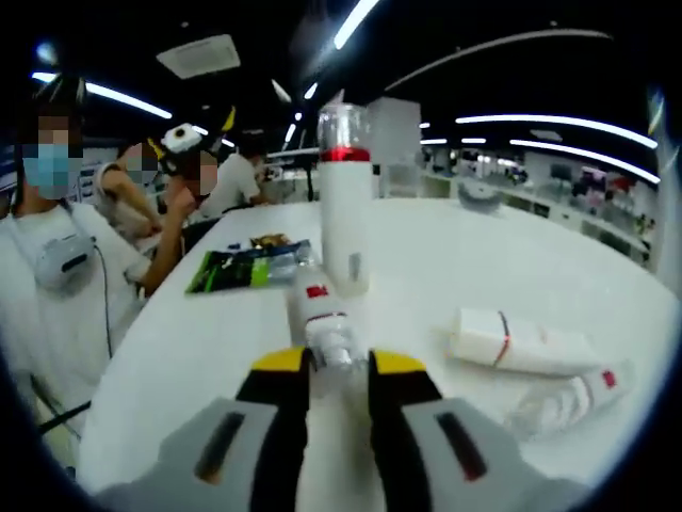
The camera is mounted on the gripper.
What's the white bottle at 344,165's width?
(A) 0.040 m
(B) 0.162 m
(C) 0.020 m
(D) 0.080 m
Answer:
(A)
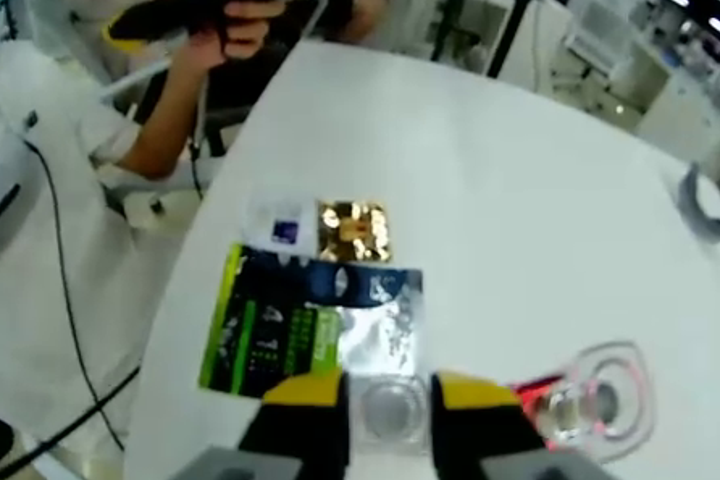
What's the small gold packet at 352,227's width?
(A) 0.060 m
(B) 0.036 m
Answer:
(A)
